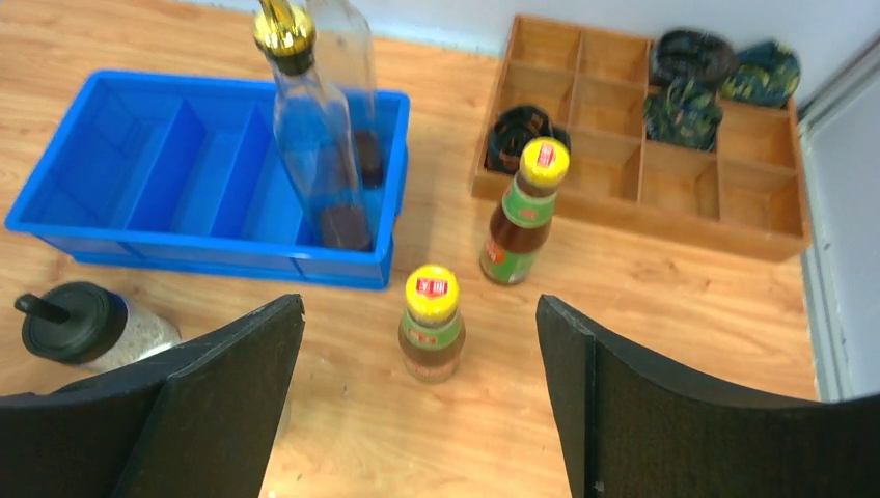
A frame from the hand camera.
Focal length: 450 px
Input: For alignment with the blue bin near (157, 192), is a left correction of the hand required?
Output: Yes.
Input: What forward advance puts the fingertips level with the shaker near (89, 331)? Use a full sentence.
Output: To be level with the shaker near (89, 331), the gripper must still advance 8.2 centimeters.
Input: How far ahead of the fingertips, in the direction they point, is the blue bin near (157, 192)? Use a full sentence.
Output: To be level with the blue bin near (157, 192), the gripper must still advance 26.2 centimeters.
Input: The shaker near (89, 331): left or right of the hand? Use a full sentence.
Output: Measured against the claw, the shaker near (89, 331) lies left.
